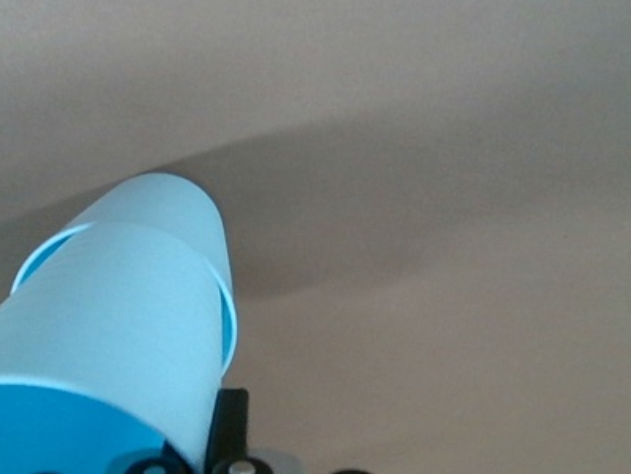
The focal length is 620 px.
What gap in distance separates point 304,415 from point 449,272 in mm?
104

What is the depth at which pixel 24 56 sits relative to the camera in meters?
0.238

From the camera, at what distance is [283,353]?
0.306 meters

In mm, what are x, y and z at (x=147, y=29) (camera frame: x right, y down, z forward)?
(-68, -84, 239)

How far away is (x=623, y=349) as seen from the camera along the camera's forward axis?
0.317m

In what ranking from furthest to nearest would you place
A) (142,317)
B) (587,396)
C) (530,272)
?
1. (587,396)
2. (530,272)
3. (142,317)

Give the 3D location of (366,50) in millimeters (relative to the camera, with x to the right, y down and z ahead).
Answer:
(20, -76, 249)

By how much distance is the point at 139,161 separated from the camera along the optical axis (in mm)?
260

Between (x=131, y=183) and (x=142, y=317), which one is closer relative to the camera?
(x=142, y=317)

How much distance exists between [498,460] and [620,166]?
0.167 meters

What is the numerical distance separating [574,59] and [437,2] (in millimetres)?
62

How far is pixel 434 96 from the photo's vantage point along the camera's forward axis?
0.259 metres

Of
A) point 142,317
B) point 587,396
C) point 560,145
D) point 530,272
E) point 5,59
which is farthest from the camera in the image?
point 587,396

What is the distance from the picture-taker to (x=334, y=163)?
10.56 inches

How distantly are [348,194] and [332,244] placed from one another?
2.5 cm

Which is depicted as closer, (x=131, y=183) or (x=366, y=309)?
(x=131, y=183)

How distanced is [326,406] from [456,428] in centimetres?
7.0

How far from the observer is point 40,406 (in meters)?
0.175

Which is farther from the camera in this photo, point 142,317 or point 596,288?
point 596,288

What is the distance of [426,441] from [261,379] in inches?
3.76

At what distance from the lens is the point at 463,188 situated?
277mm

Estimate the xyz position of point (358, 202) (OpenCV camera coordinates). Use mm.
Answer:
(19, -16, 277)

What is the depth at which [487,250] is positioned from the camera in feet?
0.953
